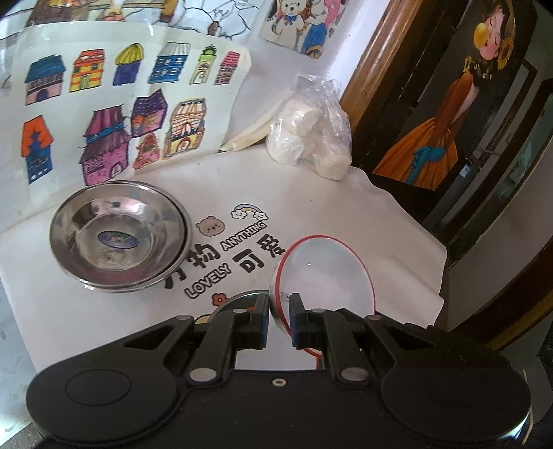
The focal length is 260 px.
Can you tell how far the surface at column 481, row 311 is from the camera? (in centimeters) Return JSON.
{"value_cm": 82.2}
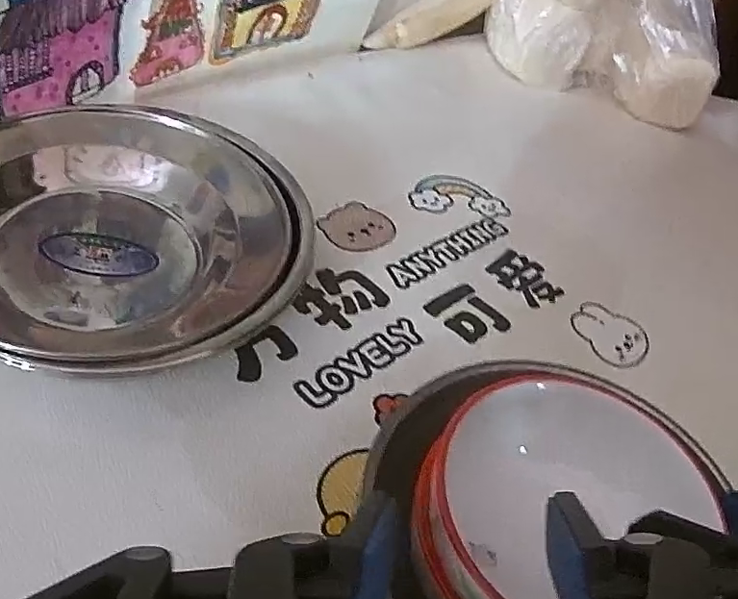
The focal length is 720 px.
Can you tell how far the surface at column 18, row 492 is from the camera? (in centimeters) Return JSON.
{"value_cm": 20.9}
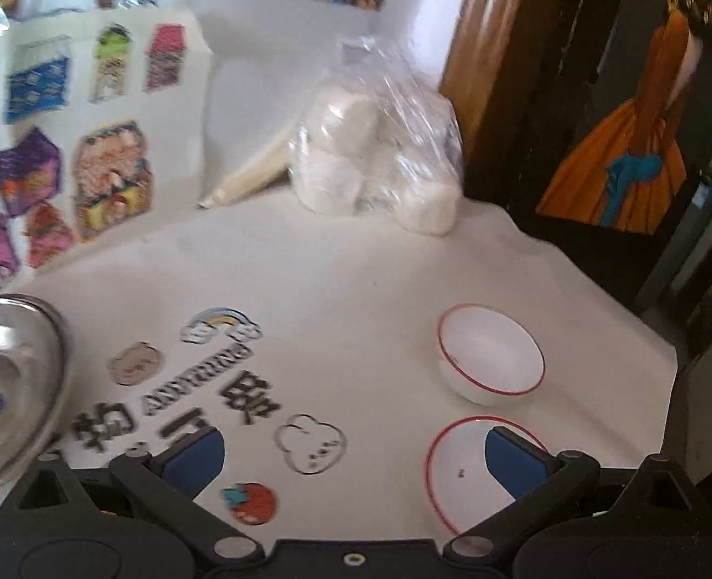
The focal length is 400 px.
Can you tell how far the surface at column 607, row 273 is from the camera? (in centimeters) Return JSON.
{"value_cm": 111.8}
